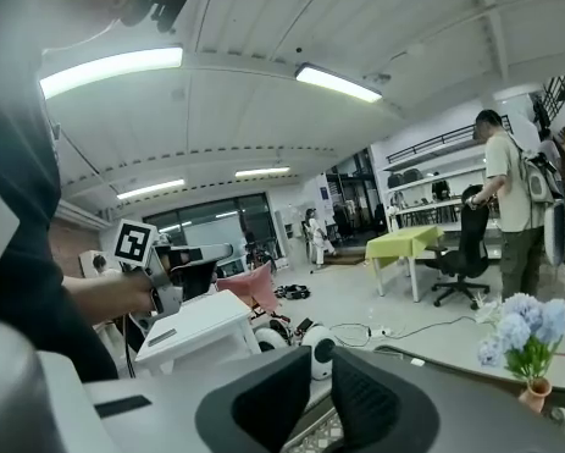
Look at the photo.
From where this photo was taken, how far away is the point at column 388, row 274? 266.5 cm
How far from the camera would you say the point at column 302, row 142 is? 376.8 cm
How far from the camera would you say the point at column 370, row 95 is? 187.6 cm
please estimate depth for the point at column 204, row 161 323.6 cm
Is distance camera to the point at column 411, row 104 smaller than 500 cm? Yes
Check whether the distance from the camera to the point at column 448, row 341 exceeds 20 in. Yes
